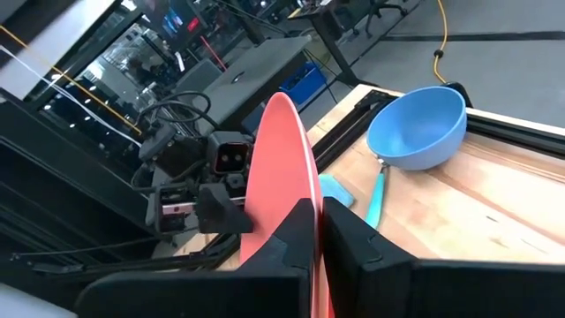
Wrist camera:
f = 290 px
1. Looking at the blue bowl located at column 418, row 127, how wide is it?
My estimate is 0.146 metres.
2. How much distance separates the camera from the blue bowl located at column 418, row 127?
Around 0.498 metres.
